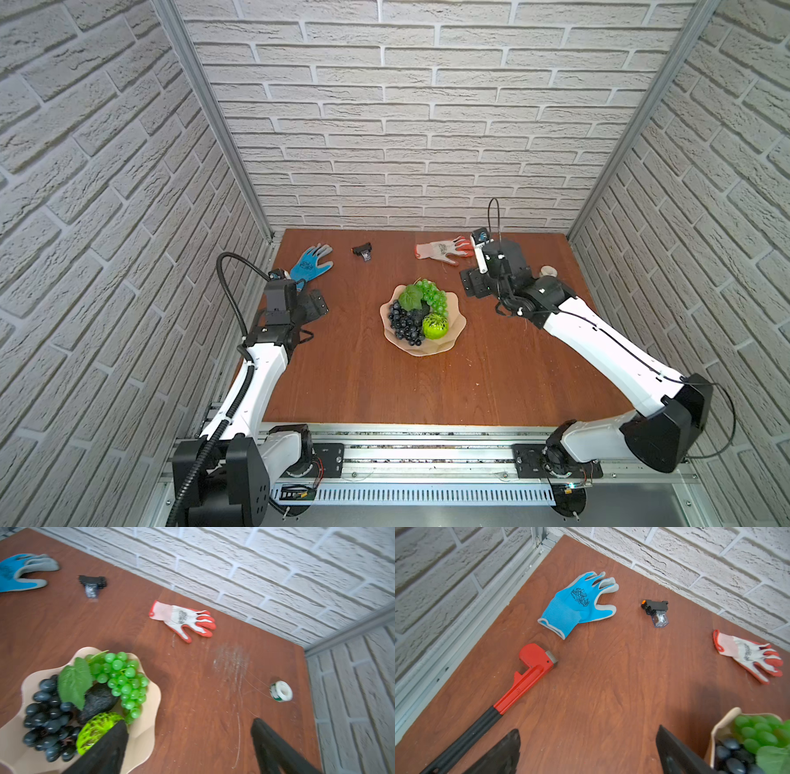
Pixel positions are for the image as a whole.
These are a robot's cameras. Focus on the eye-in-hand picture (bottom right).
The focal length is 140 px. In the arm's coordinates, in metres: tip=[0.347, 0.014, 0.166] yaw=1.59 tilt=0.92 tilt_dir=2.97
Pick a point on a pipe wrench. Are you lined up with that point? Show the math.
Pipe wrench: at (533, 663)
Spot straight below the gripper: (568, 725)
Gap right in the image ≈ -0.066 m
Gap up in the image ≈ 0.091 m
Image right, in the arm's axes = (cos(yaw), sin(yaw)) = (cos(1.59), sin(1.59)) = (-0.019, 1.000)
Image up, in the arm's axes = (-sin(yaw), cos(yaw)) = (-1.000, -0.019)
Move = gap right × image right + gap up × image up = -0.066 × (-0.019, 1.000) + 0.091 × (-1.000, -0.019) = (-0.090, -0.068) m
Goal = tip + move = (0.347, 0.014) + (-0.090, -0.068) = (0.257, -0.054) m
Length of the move = √((-0.090)² + (-0.068)²) = 0.113 m
Lined up (within 0.02 m)? 0.113 ≥ 0.02, so no
